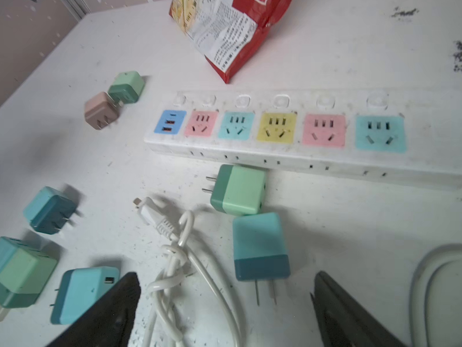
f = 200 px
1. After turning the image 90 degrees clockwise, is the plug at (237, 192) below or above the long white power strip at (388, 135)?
above
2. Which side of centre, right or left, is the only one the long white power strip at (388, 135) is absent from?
left
